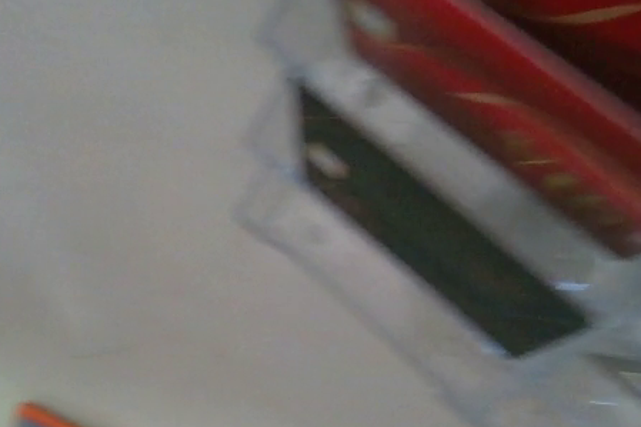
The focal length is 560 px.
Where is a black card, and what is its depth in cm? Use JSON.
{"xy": [386, 197], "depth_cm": 14.2}
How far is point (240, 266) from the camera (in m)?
0.21
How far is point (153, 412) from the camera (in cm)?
23.7
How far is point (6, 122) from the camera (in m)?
0.24
